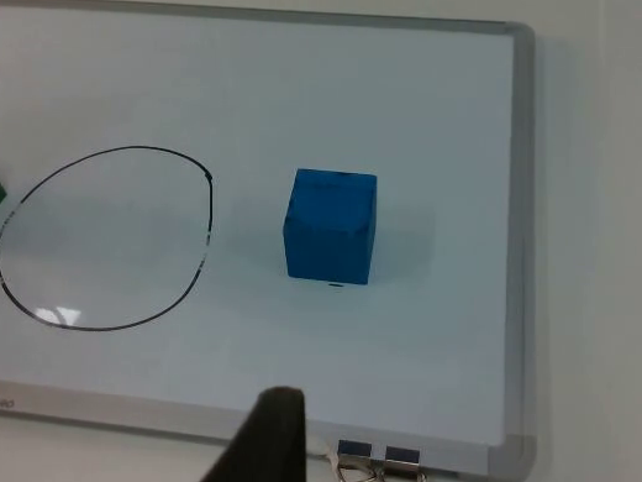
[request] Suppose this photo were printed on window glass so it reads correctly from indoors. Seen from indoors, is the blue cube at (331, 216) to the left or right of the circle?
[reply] right
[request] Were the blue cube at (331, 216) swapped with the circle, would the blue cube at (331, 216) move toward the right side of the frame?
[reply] no
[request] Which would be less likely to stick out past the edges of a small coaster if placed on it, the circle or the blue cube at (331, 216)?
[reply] the blue cube
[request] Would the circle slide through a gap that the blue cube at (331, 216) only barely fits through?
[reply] no
